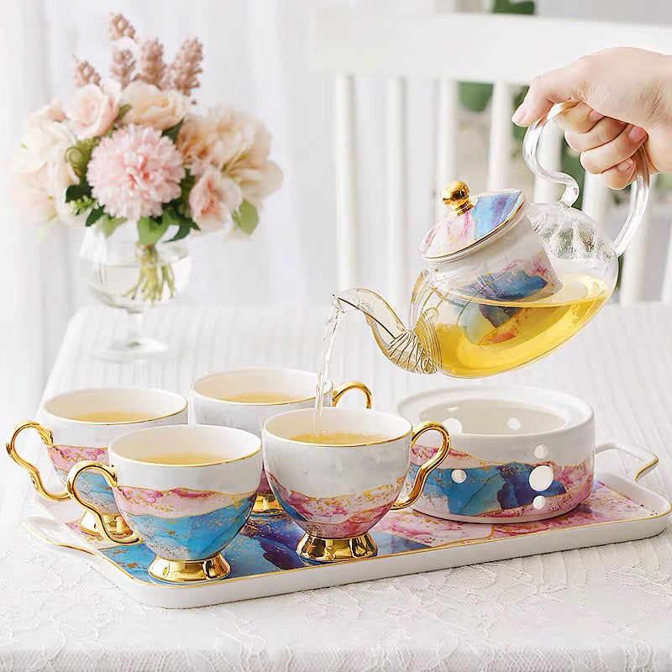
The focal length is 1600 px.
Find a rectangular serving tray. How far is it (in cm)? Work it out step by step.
Pixel: (392, 540)
Edges: (39, 535), (664, 520)
Apparent size = sqrt((664 - 39)^2 + (535 - 520)^2) = 625 px
Real size: about 37.2 cm
Distance = focal length * real size / apparent size = 1600 * 37.2 / 625 = 95.2 cm
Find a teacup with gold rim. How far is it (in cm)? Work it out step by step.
Pixel: (180, 494)
Edges: (67, 482), (252, 502)
Apparent size = sqrt((252 - 67)^2 + (502 - 482)^2) = 186 px
Real size: about 10.3 cm
Distance = focal length * real size / apparent size = 1600 * 10.3 / 186 = 88.6 cm
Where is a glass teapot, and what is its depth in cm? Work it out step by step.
Pixel: (501, 276)
Edges: (385, 354), (648, 181)
Apparent size = sqrt((648 - 385)^2 + (354 - 181)^2) = 315 px
Real size: about 18.4 cm
Distance = focal length * real size / apparent size = 1600 * 18.4 / 315 = 93.5 cm
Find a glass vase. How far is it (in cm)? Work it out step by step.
Pixel: (133, 284)
Edges: (126, 222), (143, 358)
Apparent size = sqrt((143 - 126)^2 + (358 - 222)^2) = 137 px
Real size: about 12.8 cm
Distance = focal length * real size / apparent size = 1600 * 12.8 / 137 = 149.5 cm
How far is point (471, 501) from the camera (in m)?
0.985
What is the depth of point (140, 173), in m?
1.413
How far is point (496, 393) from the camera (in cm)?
109.4
